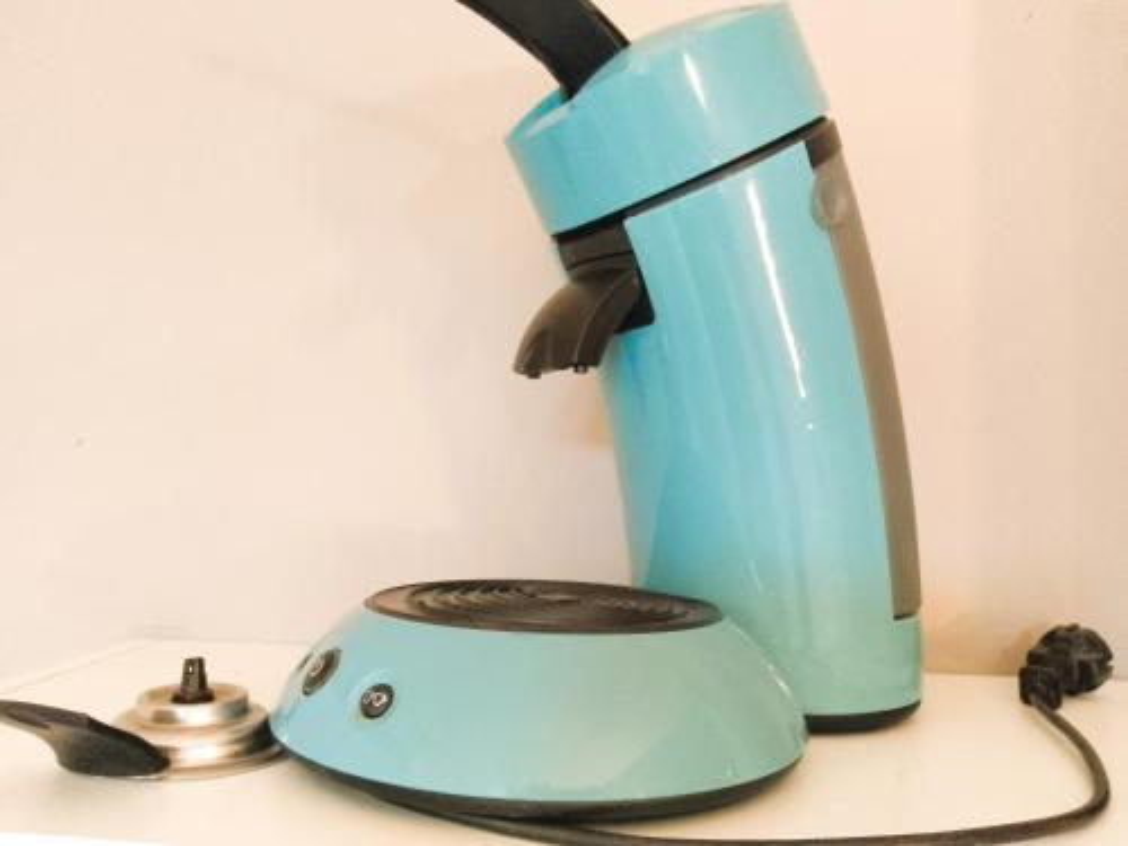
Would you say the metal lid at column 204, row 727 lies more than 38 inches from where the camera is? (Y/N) N
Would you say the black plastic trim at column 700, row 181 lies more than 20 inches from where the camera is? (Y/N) Y
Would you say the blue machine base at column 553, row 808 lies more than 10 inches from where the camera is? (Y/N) Y
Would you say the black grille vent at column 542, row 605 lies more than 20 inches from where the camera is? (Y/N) Y
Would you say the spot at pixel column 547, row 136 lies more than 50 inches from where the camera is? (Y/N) N
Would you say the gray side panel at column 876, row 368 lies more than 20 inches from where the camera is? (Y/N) Y
